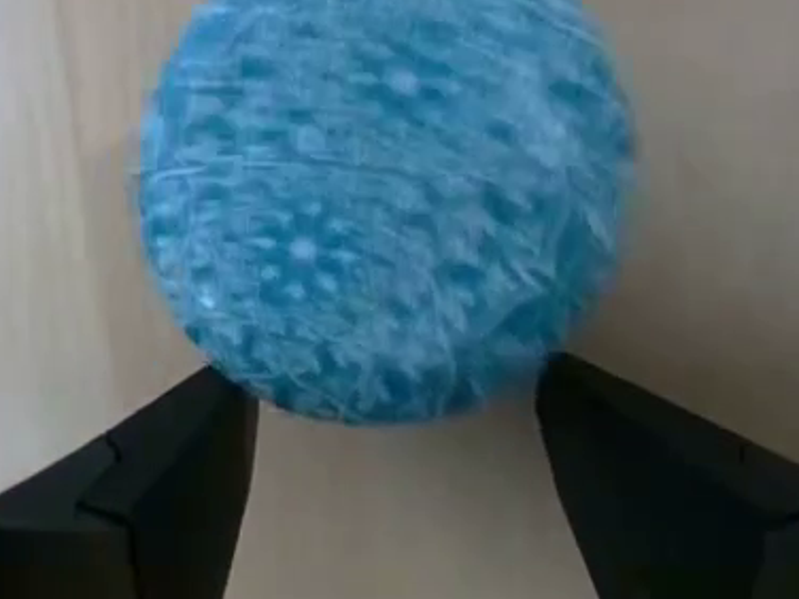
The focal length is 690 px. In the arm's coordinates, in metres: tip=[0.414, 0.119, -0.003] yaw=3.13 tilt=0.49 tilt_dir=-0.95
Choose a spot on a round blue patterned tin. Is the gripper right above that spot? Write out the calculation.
Round blue patterned tin: pixel (387, 224)
Going straight down, the gripper lands at: (409, 383)
Gap right in the image: about 0.006 m, ignoring height (the point only appears left of the landing spot because of the viewpoint)
Gap up in the image: about 0.022 m
Image right, in the arm's axes = (cos(yaw), sin(yaw)) = (cos(3.13), sin(3.13)) = (-1.000, 0.012)
Image up, in the arm's axes = (-sin(yaw), cos(yaw)) = (-0.012, -1.000)
Move = gap right * image right + gap up * image up = 0.006 * (-1.000, 0.012) + 0.022 * (-0.012, -1.000) = (-0.006, -0.022) m
Goal = tip + move = (0.414, 0.119) + (-0.006, -0.022) = (0.408, 0.097) m
Distance to move = sqrt((-0.006)^2 + (-0.022)^2) = 0.023 m
Lined up (within 0.02 m)? 0.023 >= 0.02, so no
